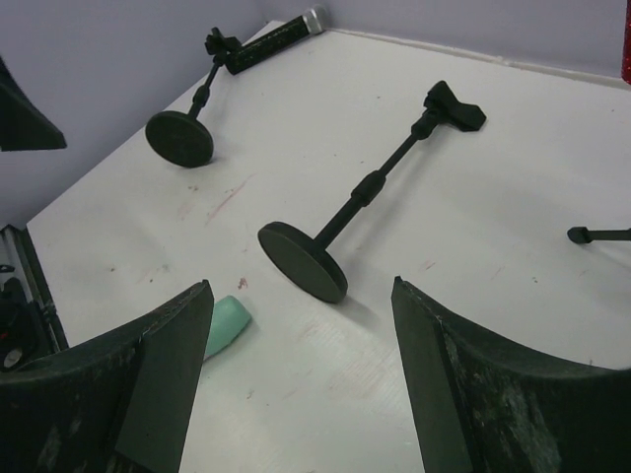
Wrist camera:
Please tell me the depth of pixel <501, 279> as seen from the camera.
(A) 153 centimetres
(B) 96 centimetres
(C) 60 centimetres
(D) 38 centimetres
D

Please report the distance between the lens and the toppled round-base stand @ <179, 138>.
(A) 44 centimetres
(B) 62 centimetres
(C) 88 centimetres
B

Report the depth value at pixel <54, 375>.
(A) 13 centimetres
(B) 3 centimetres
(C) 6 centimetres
C

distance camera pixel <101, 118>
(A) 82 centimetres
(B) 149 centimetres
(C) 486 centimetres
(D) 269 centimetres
A

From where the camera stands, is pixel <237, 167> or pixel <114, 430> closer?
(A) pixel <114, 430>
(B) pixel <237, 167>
A

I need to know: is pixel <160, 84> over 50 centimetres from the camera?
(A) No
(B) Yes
B

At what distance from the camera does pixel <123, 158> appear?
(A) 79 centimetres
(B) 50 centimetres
A

